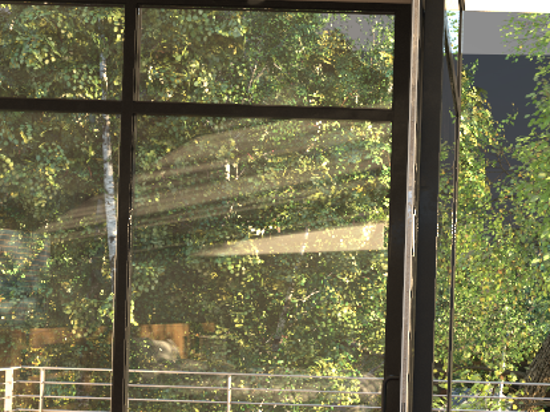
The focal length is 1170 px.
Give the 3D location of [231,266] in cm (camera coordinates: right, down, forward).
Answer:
(-18, 26, 513)

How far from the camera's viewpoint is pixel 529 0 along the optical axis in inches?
205

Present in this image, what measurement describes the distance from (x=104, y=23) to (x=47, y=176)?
703 mm

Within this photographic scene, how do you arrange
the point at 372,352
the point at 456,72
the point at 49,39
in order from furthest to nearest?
the point at 49,39 → the point at 372,352 → the point at 456,72

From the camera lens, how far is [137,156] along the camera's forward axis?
5.25 metres

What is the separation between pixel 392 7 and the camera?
16.7 feet

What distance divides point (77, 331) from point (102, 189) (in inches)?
24.4

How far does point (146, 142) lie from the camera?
5.24 m

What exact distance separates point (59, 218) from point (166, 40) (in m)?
0.90

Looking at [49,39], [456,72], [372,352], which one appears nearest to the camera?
[456,72]

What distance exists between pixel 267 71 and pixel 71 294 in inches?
50.4

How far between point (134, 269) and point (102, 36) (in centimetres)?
101

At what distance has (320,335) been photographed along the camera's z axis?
5.03 meters

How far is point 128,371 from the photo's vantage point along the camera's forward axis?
5.17 m

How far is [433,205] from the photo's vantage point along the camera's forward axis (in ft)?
10.5

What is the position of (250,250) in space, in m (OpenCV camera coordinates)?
(-0.10, 0.19, 5.12)

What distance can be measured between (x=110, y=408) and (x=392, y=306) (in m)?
1.30

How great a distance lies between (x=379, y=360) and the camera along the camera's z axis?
196 inches

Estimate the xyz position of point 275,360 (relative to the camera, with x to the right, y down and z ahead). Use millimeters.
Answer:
(2, 662, 5059)

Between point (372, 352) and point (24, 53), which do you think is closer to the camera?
point (372, 352)

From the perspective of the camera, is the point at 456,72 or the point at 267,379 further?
the point at 267,379

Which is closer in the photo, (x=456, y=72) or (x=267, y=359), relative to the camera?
(x=456, y=72)

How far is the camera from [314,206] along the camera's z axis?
5.09 meters
